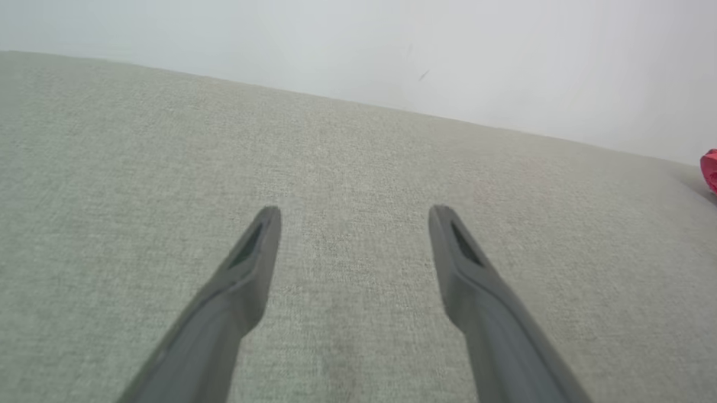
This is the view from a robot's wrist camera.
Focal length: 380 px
Prompt: Which is further into the scene, the spot at (366, 224) or the spot at (652, 273)?
Response: spot at (652, 273)

Prompt: For this image, determine the depth of the spot at (295, 265). Answer in centimetres. Leave out the unit.
Response: 18.1

Prompt: camera to the spot at (369, 189) distance pls
Answer in centimetres. Leave out the unit.
Response: 24.1

Prompt: Is the spot at (385, 166) in excess of 16 cm from the lens? Write 1 for yes and 0 for no.
Response: 1

Prompt: Depth of the spot at (676, 340) from the viewer, in centimetres? Leave out the unit.
Response: 20.3

Prompt: I need to know if the spot at (307, 171) is closer than 10 cm to the camera. Write 1 for yes and 0 for no.
Response: 0

